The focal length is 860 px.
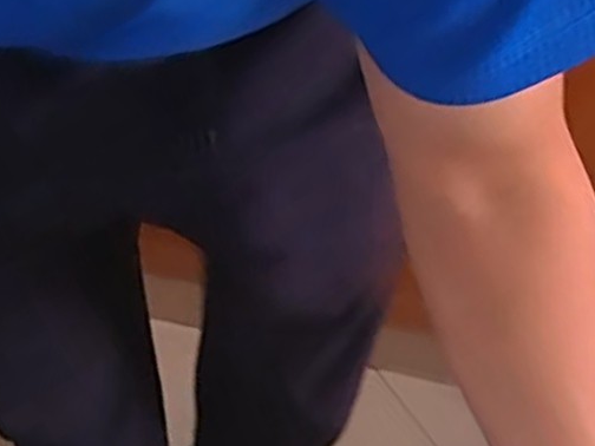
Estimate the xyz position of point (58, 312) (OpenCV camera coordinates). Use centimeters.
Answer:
(-16.8, 6.4, 61.6)

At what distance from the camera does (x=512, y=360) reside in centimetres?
40.1

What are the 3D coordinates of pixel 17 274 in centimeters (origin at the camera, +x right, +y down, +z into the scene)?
(-19.1, 3.6, 59.9)

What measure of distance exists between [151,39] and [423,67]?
23.2 cm

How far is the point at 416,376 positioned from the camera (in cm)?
124.6

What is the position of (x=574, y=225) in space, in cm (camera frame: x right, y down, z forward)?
(12.1, 0.1, 36.9)

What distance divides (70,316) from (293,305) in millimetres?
161

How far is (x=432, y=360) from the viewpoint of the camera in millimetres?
1251

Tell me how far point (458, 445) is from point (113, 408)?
653 millimetres

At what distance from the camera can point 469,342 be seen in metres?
0.408

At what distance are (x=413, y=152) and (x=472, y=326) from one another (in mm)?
92

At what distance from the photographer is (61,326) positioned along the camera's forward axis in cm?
62.1

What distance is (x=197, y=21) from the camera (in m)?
0.474

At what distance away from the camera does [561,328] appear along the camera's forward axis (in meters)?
0.388

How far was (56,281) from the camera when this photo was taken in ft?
1.962

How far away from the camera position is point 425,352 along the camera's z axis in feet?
4.121

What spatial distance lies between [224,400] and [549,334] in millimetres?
442
